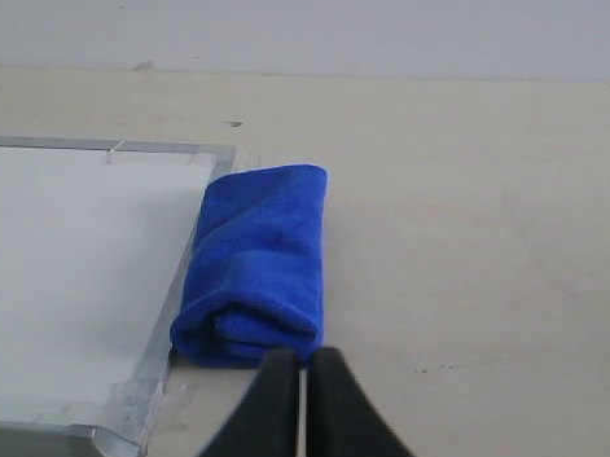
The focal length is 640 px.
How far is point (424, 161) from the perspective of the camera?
20.94 inches

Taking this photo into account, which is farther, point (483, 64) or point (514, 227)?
point (483, 64)

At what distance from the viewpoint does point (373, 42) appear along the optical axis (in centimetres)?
63.2

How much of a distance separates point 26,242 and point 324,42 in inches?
13.65

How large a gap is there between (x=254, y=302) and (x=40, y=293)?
15.2cm

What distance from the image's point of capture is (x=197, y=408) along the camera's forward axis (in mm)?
332

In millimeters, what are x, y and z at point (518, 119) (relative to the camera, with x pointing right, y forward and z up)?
(199, 593, 101)

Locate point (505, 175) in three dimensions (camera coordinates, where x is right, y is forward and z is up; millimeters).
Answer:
(161, 512, 43)

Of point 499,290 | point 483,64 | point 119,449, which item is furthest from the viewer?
point 483,64

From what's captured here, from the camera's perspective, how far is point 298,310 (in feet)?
1.13

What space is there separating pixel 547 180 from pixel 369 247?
0.562 ft

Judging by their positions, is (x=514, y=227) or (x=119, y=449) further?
(x=514, y=227)

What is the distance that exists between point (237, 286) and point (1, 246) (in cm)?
19.6

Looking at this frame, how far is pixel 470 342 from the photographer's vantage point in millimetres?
366

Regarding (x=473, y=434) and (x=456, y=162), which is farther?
(x=456, y=162)

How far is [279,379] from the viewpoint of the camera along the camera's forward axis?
0.11m

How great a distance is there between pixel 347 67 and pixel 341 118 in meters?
0.08

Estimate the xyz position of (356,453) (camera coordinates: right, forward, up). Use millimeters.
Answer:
(7, 85, -30)

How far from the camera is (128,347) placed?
0.36m

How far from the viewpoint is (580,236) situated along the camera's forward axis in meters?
0.45

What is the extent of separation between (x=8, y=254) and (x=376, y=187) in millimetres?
267

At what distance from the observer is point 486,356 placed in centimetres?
35.7

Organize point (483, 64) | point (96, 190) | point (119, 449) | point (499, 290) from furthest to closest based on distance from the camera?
point (483, 64), point (96, 190), point (499, 290), point (119, 449)
